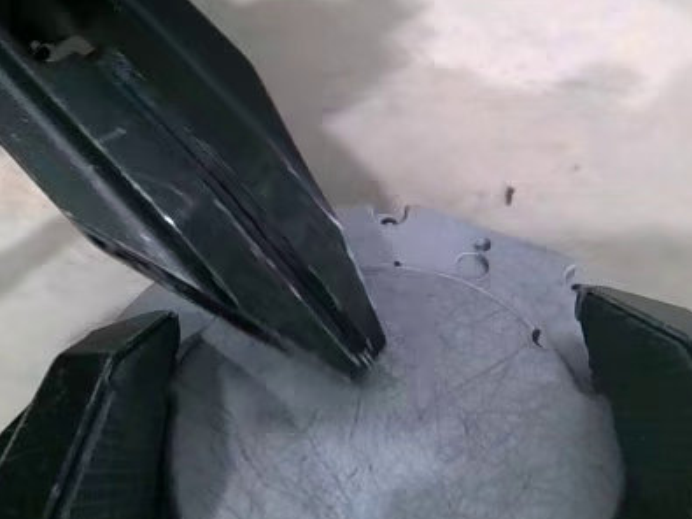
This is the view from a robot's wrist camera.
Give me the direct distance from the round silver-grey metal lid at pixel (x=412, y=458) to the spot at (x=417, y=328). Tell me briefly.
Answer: Straight line: 0.8 in.
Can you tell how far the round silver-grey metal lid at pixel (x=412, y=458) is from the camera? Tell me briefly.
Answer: The round silver-grey metal lid at pixel (x=412, y=458) sits about 3.4 in away.
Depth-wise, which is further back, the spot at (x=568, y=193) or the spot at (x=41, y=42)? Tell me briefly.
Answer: Probably the spot at (x=568, y=193).
